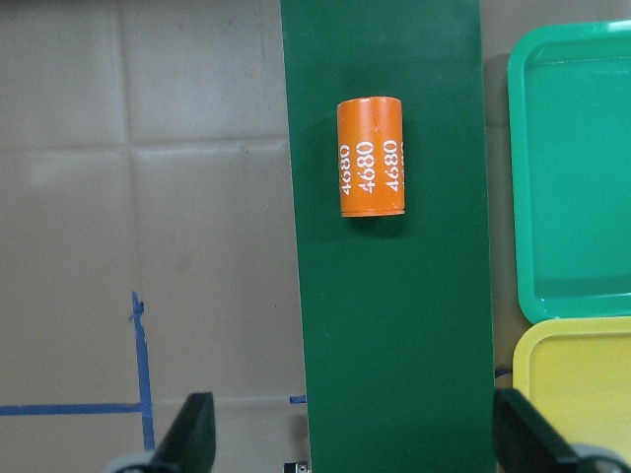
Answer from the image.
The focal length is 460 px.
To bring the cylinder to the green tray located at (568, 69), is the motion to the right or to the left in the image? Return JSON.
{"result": "right"}
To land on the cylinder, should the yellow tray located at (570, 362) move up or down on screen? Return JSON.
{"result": "up"}
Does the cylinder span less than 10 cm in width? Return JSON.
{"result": true}
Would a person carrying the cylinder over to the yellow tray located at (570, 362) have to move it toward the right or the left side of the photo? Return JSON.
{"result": "right"}
